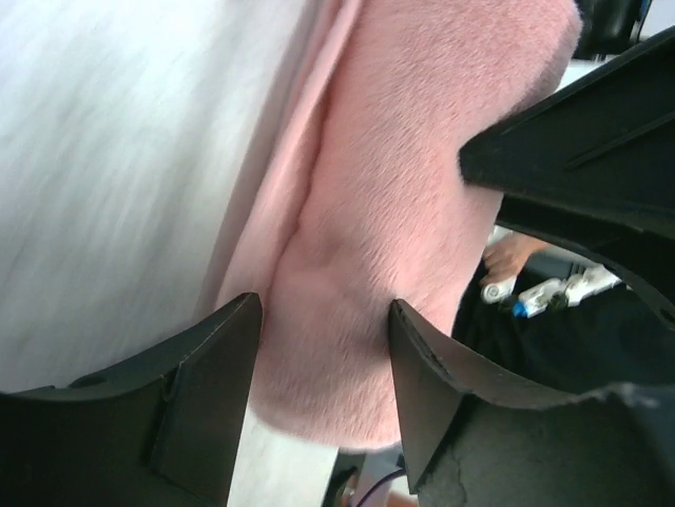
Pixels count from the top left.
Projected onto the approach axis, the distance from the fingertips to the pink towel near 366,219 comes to 1.9 cm.
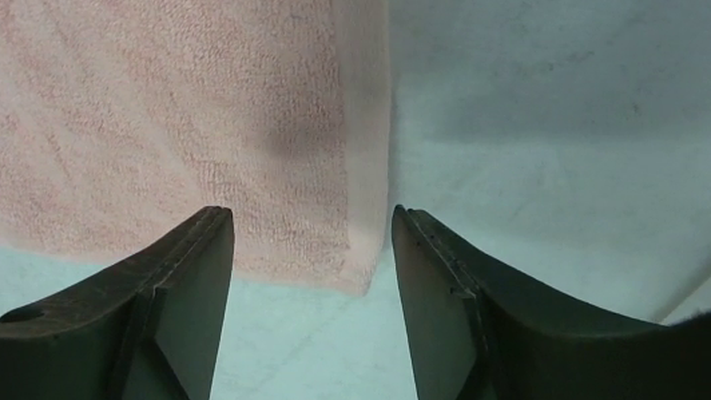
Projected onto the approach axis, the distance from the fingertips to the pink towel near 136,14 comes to 4.2 cm.
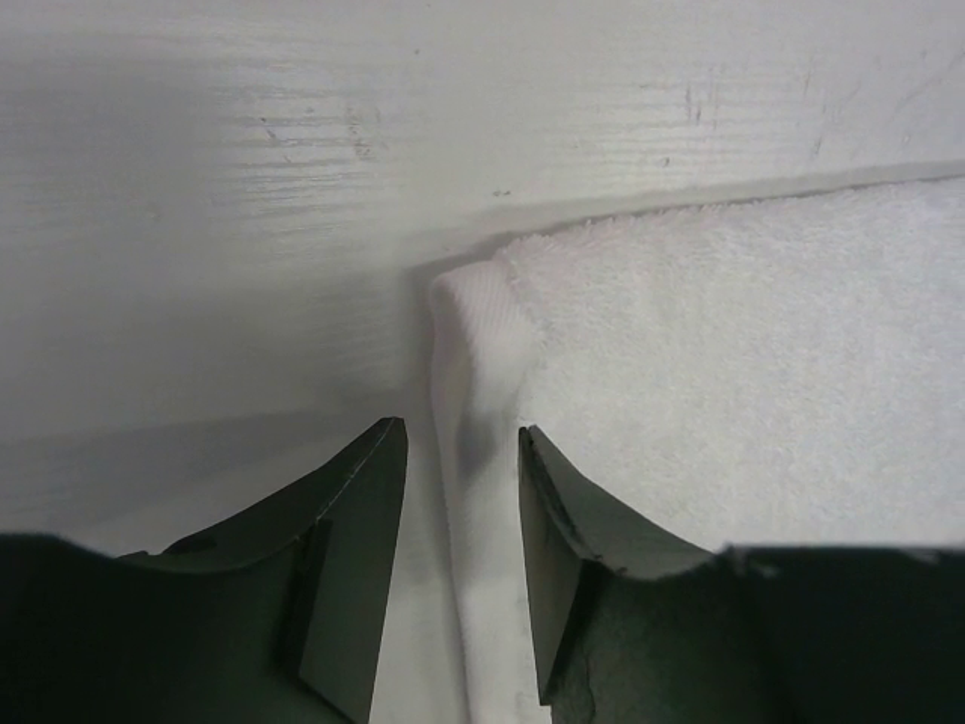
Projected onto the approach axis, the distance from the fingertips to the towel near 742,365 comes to 6.0 cm.
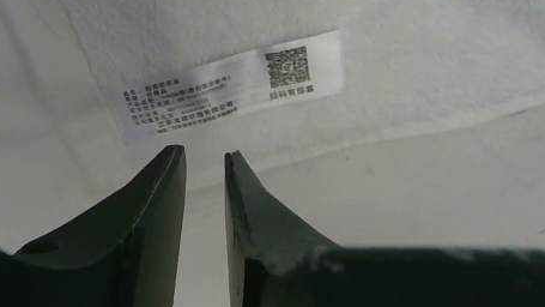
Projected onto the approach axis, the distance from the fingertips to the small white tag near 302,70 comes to 4.6 cm.
